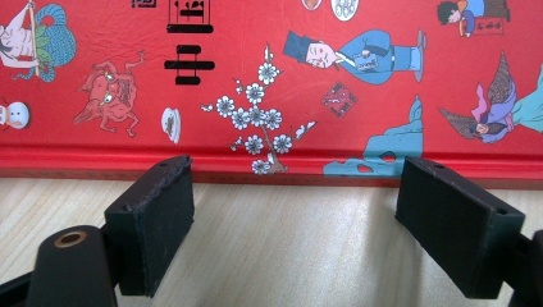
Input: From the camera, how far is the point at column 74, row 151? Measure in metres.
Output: 0.10 m
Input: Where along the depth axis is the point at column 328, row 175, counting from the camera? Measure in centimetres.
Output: 9 cm
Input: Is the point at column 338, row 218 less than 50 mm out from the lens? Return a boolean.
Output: False
